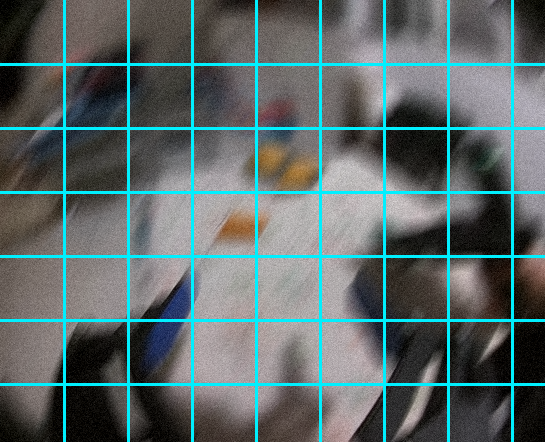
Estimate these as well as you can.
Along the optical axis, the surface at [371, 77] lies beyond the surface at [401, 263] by eighty-one centimetres.
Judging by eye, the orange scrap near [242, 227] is twenty-five centimetres from the camera.
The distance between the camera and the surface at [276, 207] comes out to thirty centimetres.
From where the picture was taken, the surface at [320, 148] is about one hundred thirty-six centimetres away.
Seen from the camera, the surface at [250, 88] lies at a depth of ninety-five centimetres.
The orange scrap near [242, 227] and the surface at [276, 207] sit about eight centimetres from each other.
